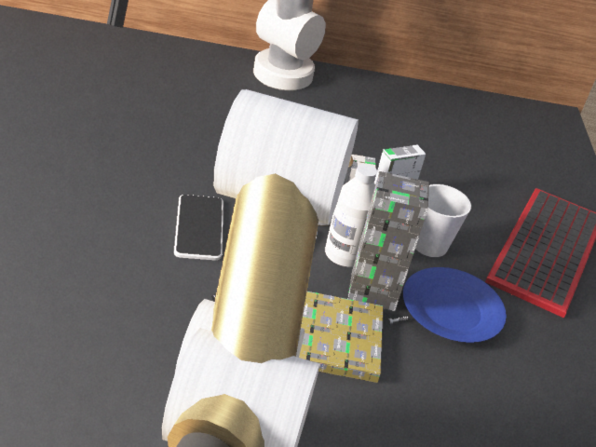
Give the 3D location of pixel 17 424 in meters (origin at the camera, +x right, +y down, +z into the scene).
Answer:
(-0.332, 0.238, 0.980)

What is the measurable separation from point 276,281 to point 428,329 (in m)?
0.494

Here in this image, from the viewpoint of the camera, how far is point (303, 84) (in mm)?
1685

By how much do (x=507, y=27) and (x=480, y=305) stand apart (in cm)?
72.3

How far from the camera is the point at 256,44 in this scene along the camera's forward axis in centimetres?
178.8

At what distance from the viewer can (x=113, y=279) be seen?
1189 mm

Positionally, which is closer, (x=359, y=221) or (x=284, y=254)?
(x=284, y=254)

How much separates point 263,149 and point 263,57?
97.2cm

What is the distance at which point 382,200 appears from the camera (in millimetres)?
1112

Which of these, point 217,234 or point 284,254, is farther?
point 217,234

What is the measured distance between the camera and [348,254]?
4.187 feet

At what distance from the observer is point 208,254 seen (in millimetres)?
1250

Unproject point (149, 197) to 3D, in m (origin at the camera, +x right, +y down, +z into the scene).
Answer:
(-0.242, -0.042, 1.347)

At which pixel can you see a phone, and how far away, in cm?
[199, 227], 129.6 cm

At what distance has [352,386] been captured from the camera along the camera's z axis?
110.5cm

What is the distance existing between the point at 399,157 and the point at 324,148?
64.2cm

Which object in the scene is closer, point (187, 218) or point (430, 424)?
point (430, 424)

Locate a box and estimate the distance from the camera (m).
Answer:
(388, 239), 1.150 m

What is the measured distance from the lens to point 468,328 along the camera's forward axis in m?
1.221
